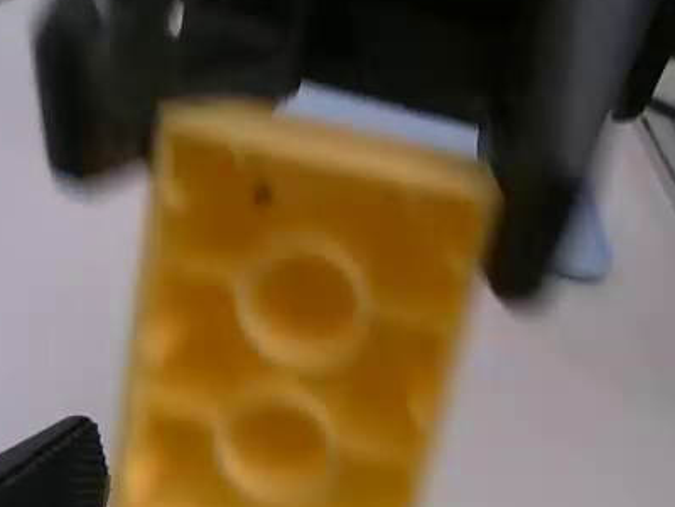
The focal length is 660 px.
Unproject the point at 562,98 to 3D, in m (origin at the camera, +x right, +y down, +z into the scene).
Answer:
(0.019, -0.013, 0.053)

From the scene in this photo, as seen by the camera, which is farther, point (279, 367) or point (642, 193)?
point (642, 193)

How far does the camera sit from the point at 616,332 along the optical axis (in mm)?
461

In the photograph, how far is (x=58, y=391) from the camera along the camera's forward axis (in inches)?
12.82

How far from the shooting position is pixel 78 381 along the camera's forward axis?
332 millimetres

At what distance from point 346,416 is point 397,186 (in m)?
0.022

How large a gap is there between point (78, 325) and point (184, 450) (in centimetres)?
31.7

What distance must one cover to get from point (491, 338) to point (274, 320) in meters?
0.381

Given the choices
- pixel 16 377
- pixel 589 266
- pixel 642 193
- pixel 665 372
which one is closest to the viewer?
pixel 16 377

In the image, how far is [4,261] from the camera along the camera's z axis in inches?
14.93

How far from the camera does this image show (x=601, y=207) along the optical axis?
60.3cm

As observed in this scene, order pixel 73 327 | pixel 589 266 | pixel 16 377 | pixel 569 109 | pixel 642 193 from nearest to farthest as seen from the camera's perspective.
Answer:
1. pixel 569 109
2. pixel 16 377
3. pixel 73 327
4. pixel 589 266
5. pixel 642 193

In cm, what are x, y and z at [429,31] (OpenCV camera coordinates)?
(1.7, -4.2, 12.0)

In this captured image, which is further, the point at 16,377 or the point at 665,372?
the point at 665,372

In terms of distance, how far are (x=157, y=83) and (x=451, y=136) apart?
57.1 centimetres

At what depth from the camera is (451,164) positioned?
0.061m

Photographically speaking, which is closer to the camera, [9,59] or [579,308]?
[579,308]

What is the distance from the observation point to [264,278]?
62 mm

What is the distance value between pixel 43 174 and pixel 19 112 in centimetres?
7.8

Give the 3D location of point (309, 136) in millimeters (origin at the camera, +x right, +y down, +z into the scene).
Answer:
(-2, -11, 61)

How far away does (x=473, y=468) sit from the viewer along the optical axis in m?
0.343

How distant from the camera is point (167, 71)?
0.067m

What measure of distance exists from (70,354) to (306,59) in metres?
0.261
